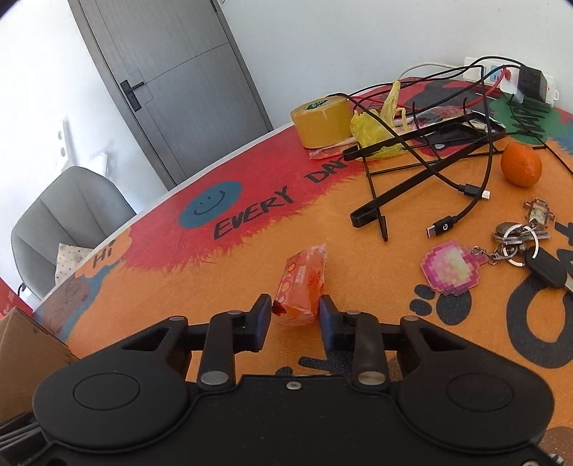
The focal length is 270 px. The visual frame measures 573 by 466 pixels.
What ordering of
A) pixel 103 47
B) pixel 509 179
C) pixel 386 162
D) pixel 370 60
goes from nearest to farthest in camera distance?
1. pixel 509 179
2. pixel 386 162
3. pixel 370 60
4. pixel 103 47

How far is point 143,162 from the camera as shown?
1.53 metres

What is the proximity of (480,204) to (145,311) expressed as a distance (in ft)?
1.03

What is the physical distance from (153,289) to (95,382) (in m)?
0.23

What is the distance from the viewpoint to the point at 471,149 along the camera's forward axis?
0.707 ft

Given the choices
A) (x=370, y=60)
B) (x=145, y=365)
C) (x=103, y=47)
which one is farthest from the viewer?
(x=103, y=47)

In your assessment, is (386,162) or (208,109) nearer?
(386,162)

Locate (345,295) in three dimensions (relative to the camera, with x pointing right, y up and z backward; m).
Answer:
(0.033, -0.038, -0.169)

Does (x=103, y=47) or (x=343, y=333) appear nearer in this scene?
(x=343, y=333)

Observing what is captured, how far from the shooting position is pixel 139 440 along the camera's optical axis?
3.2 cm

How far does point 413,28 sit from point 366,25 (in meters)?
0.17

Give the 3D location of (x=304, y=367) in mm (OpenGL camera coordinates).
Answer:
(6, -76, -143)

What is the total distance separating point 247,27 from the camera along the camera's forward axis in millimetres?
1124

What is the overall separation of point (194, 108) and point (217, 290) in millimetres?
1687

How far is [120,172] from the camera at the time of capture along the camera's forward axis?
1.48 meters

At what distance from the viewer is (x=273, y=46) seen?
3.450 ft

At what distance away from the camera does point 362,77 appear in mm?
722

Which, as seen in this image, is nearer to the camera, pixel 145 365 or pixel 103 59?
pixel 145 365

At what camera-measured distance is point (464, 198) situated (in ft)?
0.62

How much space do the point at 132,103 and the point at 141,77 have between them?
0.17m

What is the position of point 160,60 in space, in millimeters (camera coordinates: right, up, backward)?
(-833, 1098, -1251)

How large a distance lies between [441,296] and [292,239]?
0.13m

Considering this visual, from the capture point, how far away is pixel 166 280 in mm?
247
